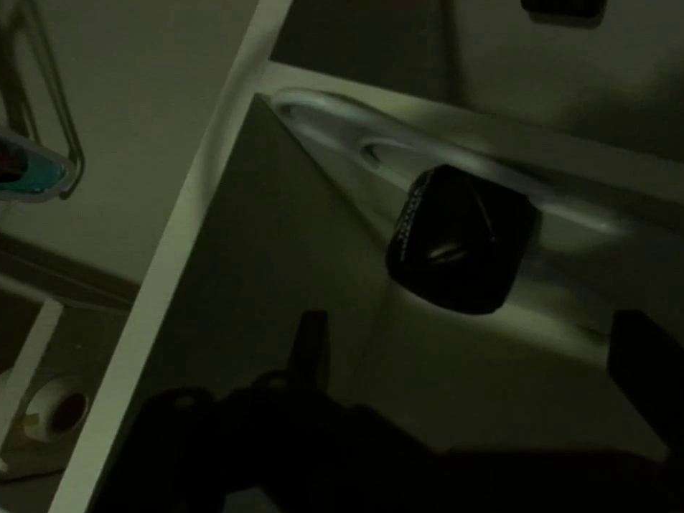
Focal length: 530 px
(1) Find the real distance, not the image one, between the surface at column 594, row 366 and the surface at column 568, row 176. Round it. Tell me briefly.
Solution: I get 41 centimetres.
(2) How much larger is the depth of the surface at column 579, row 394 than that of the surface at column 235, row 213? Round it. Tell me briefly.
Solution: Estimated 30 centimetres.
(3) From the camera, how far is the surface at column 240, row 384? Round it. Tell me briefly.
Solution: The surface at column 240, row 384 sits about 28 centimetres away.
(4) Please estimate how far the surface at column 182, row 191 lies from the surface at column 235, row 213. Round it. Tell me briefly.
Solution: The distance is about 2 centimetres.
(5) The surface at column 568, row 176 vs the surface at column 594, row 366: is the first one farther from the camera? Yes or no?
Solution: no
